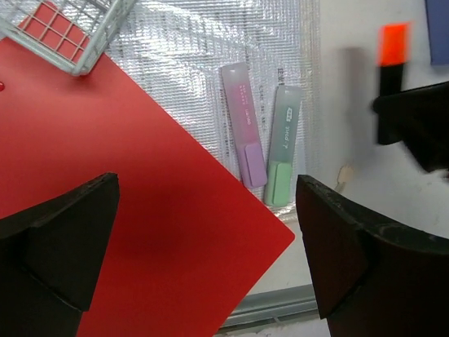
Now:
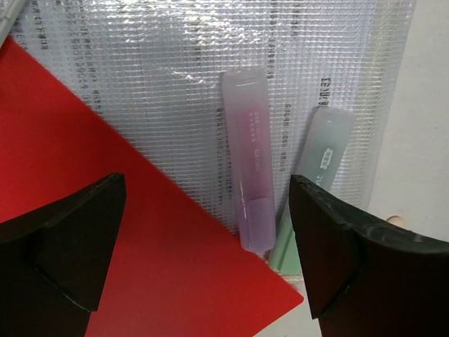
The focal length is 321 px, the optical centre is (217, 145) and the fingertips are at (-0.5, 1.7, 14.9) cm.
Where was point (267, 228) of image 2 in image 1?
[260, 167]
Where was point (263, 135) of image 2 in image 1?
[249, 101]
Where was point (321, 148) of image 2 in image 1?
[285, 108]
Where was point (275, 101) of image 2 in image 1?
[254, 83]
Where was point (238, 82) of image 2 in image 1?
[231, 70]
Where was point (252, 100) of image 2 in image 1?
[240, 80]
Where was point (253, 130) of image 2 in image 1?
[242, 97]
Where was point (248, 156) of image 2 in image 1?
[241, 115]
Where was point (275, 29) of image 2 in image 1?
[248, 42]
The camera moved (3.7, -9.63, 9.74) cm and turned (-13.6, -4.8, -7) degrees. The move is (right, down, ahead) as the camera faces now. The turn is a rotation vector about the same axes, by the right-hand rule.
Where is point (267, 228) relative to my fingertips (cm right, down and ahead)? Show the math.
Match in image 1: (260, 167)
Lens distortion: small
Without the rotation = (260, 167) rotated by (13.6, 4.8, 7) degrees = (290, 97)
Disparity in y = 97 − 228 = -131 px
Pixels from centre = 97 − 145 = -48 px
Depth = (focal length × move down − pixels from centre × move ahead) ÷ disparity = (321 × (-9.63) − (-48) × 9.74) ÷ (-131) = (-3091.23 − (-467.52)) ÷ (-131) = -2623.71 ÷ (-131) = 20.0 cm
Right of the camera = (x − centre x) × depth ÷ focal length = (267 − 217) × 20.0 ÷ 321 = 3.1 cm
Down from the camera = (y − centre y) × depth ÷ focal length = (228 − 145) × 20.0 ÷ 321 = 5.2 cm
From the fingertips = (right, down, depth) − fingertips = (3.1, 5.2, 20.0) − (-0.5, 1.7, 14.9) = (3.6, 3.5, 5.1) cm
If I closed now, would that point be between the fingertips? no
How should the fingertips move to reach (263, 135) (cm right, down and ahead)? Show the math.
Match in image 1: (249, 101)
Lens distortion: small
Without the rotation = (249, 101) rotated by (13.6, 4.8, 7) degrees = (290, 25)
Disparity in y = 25 − 135 = -110 px
Pixels from centre = 25 − 145 = -120 px
Depth = (focal length × move down − pixels from centre × move ahead) ÷ disparity = (321 × (-9.63) − (-120) × 9.74) ÷ (-110) = (-3091.23 − (-1168.8)) ÷ (-110) = -1922.43 ÷ (-110) = 17.5 cm
Right of the camera = (x − centre x) × depth ÷ focal length = (263 − 217) × 17.5 ÷ 321 = 2.5 cm
Down from the camera = (y − centre y) × depth ÷ focal length = (135 − 145) × 17.5 ÷ 321 = -0.5 cm
From the fingertips = (right, down, depth) − fingertips = (2.5, -0.5, 17.5) − (-0.5, 1.7, 14.9) = (3.0, -2.2, 2.6) cm
If I closed now, would that point be between the fingertips? no
